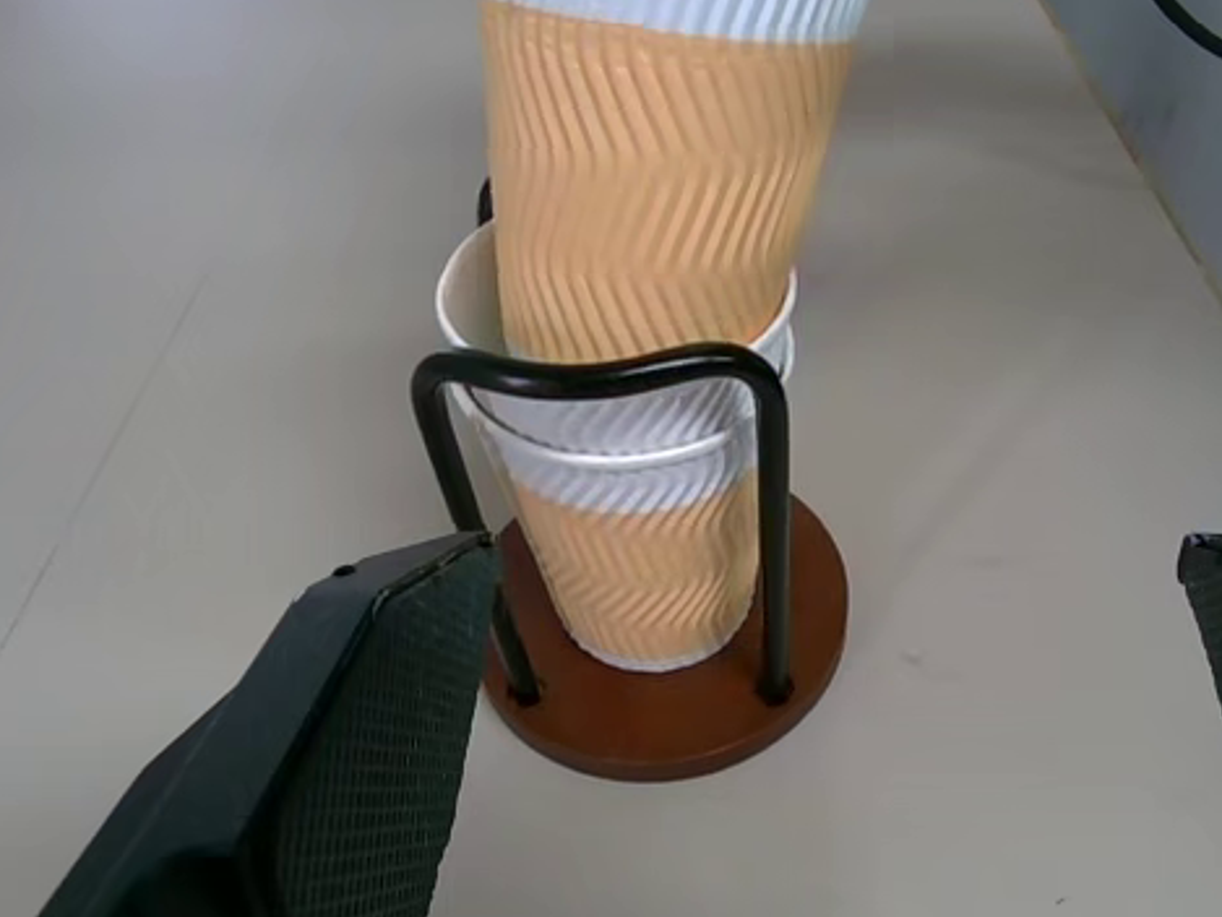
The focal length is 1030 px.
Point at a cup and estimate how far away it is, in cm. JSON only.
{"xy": [670, 24], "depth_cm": 15.2}
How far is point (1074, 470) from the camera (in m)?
0.317
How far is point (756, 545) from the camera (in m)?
0.242
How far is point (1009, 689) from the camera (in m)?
0.271
